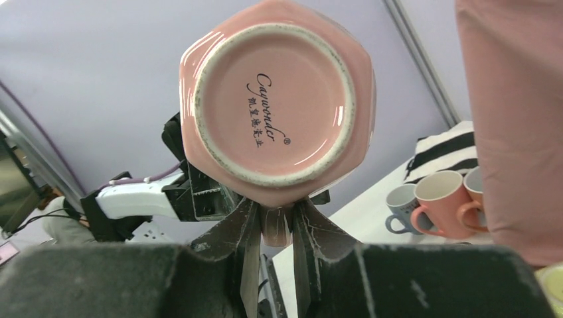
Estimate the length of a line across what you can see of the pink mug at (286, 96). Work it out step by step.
Real size ~ 6.3 cm
Opposite edges: (192, 164), (360, 44)
Apparent size = sqrt((360 - 192)**2 + (164 - 44)**2) = 206 px
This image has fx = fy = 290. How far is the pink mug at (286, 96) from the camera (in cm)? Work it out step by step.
Distance = focal length * real size / apparent size = 290 * 6.3 / 206 = 8.9 cm
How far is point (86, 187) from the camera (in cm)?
77.5
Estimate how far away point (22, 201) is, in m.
0.636
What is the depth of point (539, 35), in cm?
24.0
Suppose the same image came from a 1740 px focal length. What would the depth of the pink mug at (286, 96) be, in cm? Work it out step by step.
Distance = focal length * real size / apparent size = 1740 * 6.3 / 206 = 53.2 cm
